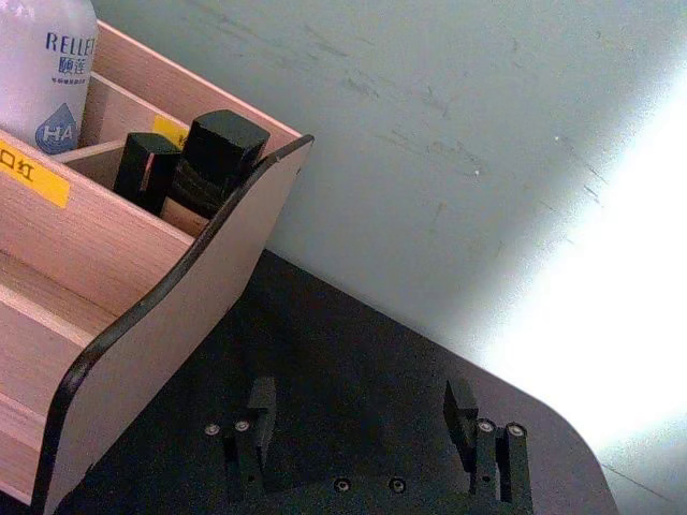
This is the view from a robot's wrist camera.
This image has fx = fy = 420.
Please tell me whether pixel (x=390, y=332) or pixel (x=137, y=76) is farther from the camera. Pixel (x=390, y=332)
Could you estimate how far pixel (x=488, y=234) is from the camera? 14.7 inches
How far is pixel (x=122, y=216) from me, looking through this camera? 7.1 inches
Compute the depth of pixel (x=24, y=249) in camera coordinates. 8.0 inches
